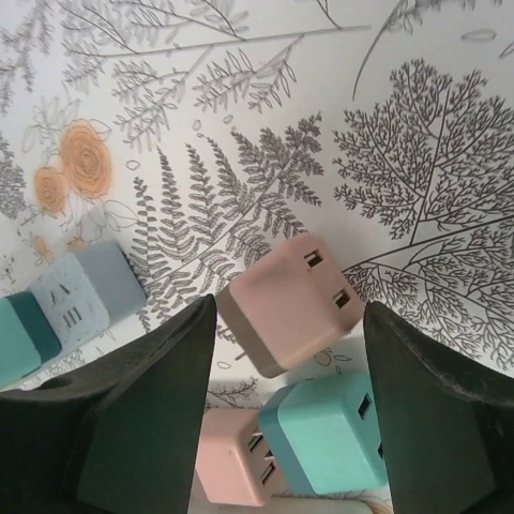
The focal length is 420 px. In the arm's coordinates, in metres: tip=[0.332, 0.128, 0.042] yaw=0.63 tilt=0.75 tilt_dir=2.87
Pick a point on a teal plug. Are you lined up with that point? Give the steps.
Teal plug: at (3, 337)
Going straight down, the gripper lands at: (291, 308)
Gap right in the picture: about -0.154 m
Gap up in the picture: about -0.042 m
Picture right, in the arm's axes = (cos(yaw), sin(yaw)) = (cos(0.63), sin(0.63)) = (0.808, 0.589)
Picture up, in the arm's axes = (-sin(yaw), cos(yaw)) = (-0.589, 0.808)
Move = gap right * picture right + gap up * picture up = -0.154 * (0.808, 0.589) + (-0.042) * (-0.589, 0.808) = (-0.100, -0.125) m
Goal = tip + move = (0.332, 0.128) + (-0.100, -0.125) = (0.232, 0.003) m
Length of the move = sqrt((-0.100)^2 + (-0.125)^2) = 0.160 m
Lined up (within 0.02 m)? 0.160 >= 0.02, so no
